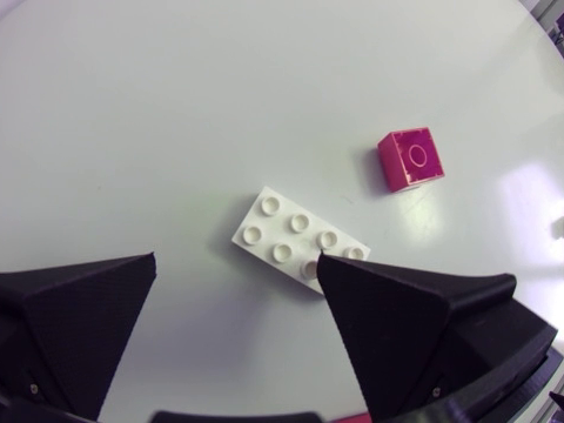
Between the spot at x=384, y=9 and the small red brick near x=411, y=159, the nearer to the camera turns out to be the small red brick near x=411, y=159.
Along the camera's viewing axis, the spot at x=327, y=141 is 0.15m out.
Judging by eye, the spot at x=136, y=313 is 0.09m from the camera.
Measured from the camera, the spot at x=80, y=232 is 0.13m away.
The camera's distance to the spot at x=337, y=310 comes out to 0.10m.
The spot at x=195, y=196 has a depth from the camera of 0.14m.
